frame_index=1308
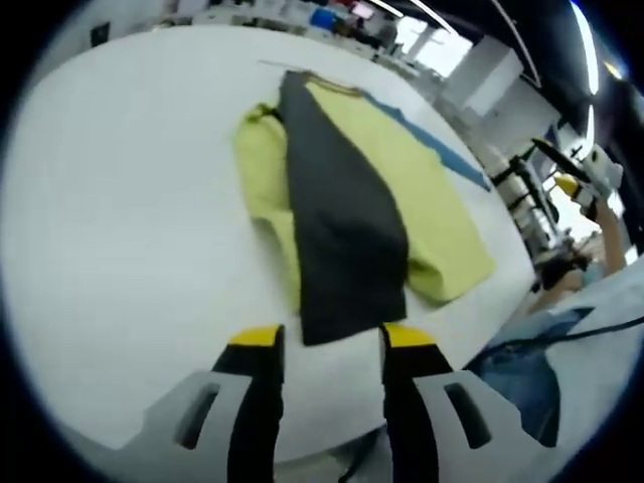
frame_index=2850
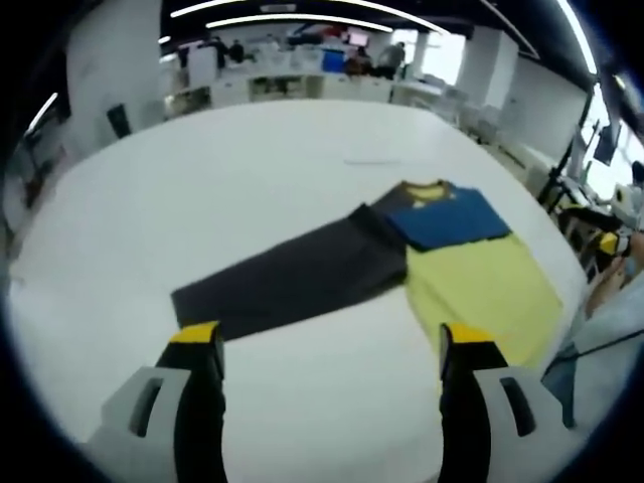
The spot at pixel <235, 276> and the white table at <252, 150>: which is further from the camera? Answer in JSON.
{"result": "white table at <252, 150>"}

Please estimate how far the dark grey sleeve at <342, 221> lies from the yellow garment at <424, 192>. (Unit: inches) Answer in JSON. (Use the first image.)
{"result_in": 6.9}

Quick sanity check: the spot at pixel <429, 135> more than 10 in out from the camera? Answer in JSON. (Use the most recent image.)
{"result": true}

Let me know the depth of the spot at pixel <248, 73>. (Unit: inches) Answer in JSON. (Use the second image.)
{"result_in": 64.1}

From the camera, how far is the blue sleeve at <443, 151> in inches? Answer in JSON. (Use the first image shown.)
{"result_in": 16.8}

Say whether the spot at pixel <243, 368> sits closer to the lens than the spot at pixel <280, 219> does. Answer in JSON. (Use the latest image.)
{"result": true}

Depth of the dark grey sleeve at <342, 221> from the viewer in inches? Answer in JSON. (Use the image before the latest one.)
{"result_in": 6.0}

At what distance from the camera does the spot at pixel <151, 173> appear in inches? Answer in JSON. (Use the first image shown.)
{"result_in": 5.0}

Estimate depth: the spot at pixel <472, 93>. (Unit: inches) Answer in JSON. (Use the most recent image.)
{"result_in": 108.9}

